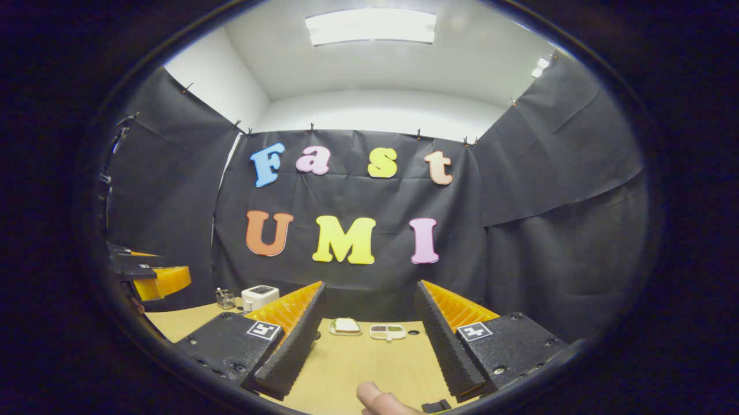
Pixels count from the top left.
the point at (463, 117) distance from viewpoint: 2037 mm
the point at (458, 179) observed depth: 1197 mm
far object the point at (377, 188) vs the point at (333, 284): the point at (377, 188)
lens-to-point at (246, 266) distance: 885 mm
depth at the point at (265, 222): 1014 mm
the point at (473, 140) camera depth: 1388 mm
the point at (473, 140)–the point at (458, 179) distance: 600 mm
